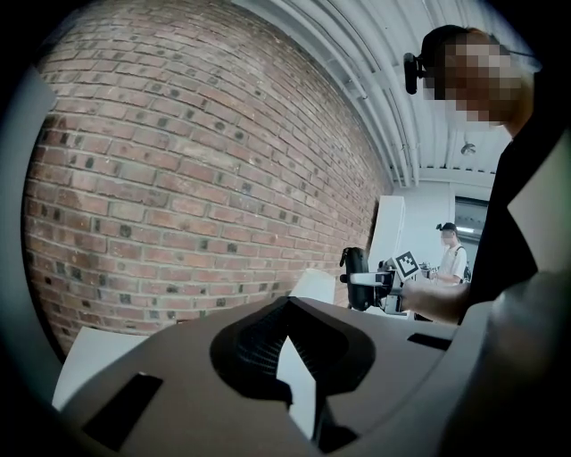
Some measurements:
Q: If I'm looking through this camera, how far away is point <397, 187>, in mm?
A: 2108 mm
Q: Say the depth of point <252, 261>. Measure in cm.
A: 56.1 cm
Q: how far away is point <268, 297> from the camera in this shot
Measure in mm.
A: 647 mm
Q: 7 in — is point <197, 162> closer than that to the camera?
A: no
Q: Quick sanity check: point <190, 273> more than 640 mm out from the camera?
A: no
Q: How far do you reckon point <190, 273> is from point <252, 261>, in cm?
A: 24.7 cm
